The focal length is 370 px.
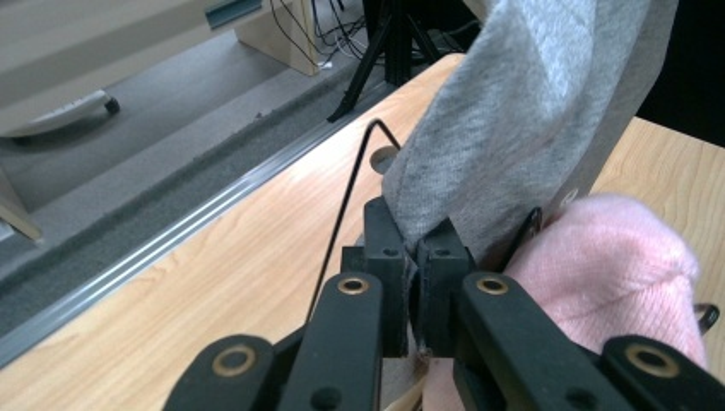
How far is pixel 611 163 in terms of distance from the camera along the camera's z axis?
401mm

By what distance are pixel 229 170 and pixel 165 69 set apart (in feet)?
2.68

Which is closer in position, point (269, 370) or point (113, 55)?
point (269, 370)

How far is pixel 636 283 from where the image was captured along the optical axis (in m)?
0.10

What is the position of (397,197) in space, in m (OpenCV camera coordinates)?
(0.010, -0.002, 0.097)

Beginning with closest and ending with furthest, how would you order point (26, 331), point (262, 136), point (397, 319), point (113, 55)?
point (397, 319) → point (26, 331) → point (113, 55) → point (262, 136)

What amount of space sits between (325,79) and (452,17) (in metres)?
0.56

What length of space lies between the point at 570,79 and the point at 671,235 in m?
0.06

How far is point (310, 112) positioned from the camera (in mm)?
1452

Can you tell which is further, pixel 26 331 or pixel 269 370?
pixel 26 331

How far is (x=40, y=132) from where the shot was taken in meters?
1.36

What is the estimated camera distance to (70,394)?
0.28 metres

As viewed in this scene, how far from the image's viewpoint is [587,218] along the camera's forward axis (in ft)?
0.43

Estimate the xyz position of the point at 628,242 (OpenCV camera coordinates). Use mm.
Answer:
(84, 12, 116)

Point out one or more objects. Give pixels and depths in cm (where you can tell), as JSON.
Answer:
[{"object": "grey beanie", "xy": [520, 112], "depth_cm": 9.2}, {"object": "pink hat", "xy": [607, 266], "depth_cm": 11.8}, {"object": "black wire stand", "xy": [346, 196]}]

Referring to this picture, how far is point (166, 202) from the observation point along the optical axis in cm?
118.9

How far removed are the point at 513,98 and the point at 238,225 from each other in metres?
0.33

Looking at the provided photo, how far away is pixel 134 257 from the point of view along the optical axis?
1.06m
